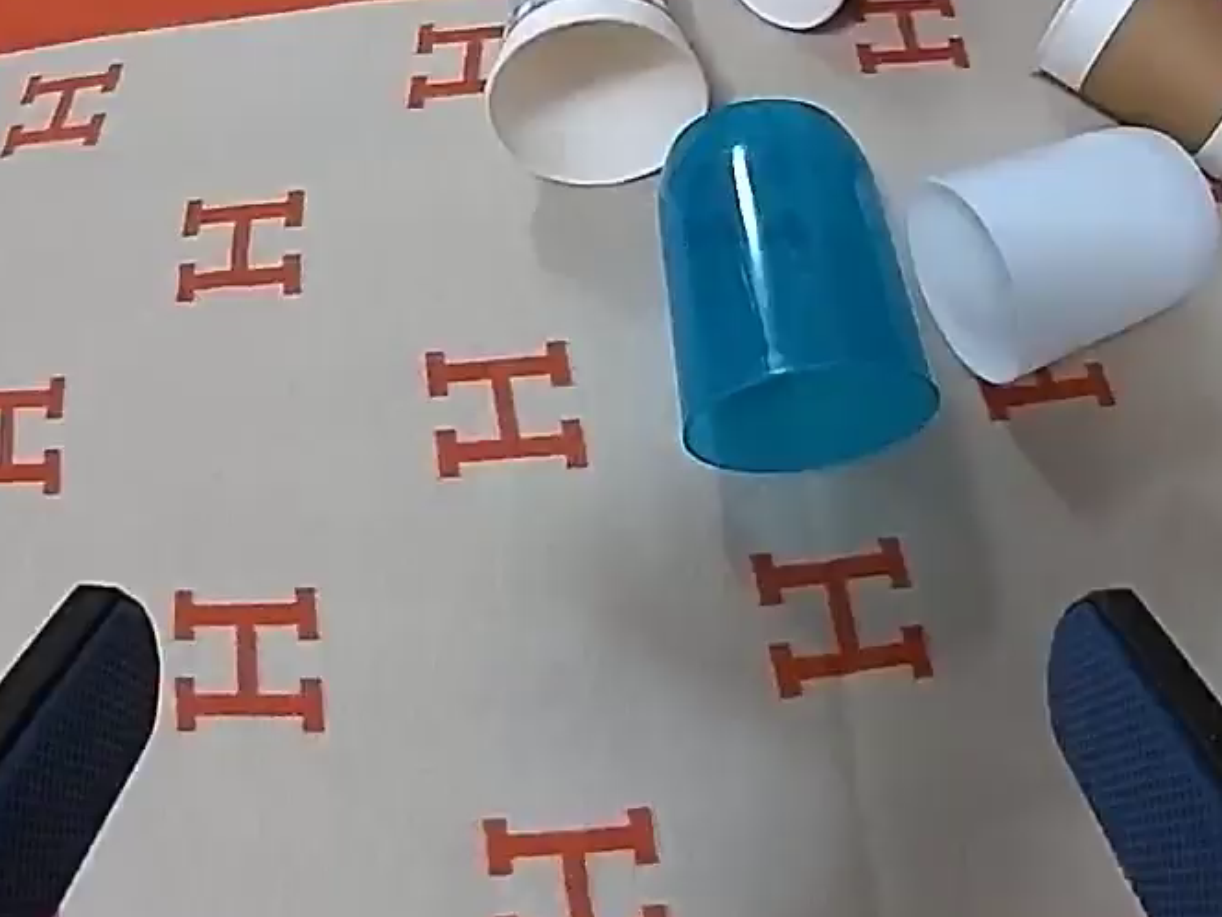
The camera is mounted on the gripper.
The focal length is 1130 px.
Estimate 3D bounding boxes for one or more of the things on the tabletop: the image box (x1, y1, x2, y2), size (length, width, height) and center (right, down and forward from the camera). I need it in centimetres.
- blue plastic cup: [659, 99, 939, 473], [9.9, 6.9, 6.2], [4.8, -4.5, 33.3] cm

